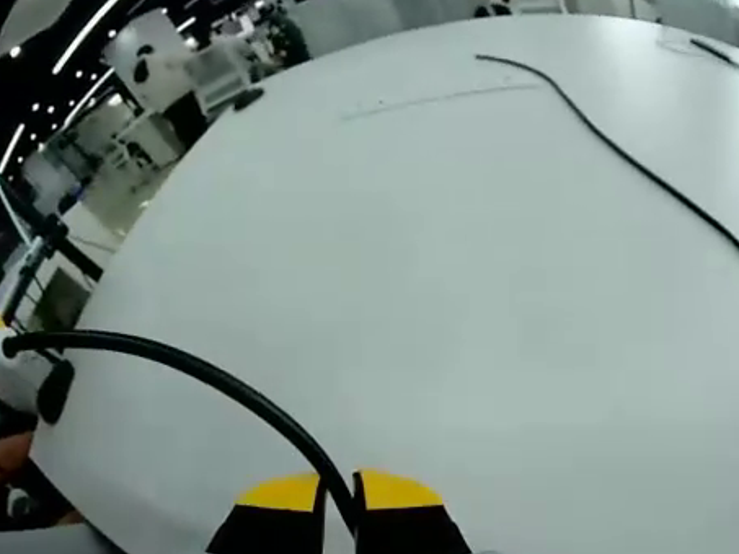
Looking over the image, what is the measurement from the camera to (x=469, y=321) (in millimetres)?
211

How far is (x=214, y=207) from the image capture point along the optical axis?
45.5cm

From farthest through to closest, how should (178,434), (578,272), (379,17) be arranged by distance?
(379,17) > (178,434) > (578,272)

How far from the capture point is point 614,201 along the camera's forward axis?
0.742 ft

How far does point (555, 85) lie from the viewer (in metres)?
0.367

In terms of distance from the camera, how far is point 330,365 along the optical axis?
0.225m

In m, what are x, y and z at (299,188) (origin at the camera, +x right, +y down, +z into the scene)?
(-0.081, -0.106, 0.393)

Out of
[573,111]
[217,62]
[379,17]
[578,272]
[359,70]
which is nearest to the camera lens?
[578,272]

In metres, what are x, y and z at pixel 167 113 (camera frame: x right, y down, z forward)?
(-1.983, -1.736, 2.792)

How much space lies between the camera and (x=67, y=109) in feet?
11.331

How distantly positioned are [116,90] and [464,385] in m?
6.088

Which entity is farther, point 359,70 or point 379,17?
point 379,17

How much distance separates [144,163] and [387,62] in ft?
13.833

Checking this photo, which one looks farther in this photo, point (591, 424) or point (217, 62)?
point (217, 62)

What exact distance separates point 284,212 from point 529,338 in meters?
0.282

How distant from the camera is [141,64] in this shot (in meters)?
2.360

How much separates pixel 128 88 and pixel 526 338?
6.002m

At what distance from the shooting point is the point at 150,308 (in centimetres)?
35.7

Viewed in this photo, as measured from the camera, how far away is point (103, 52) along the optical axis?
326.4cm

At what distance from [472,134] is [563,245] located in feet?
0.603

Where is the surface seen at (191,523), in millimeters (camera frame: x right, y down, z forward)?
(-120, 173, 172)

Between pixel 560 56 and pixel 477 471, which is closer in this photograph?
pixel 477 471

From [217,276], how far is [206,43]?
9.665 feet
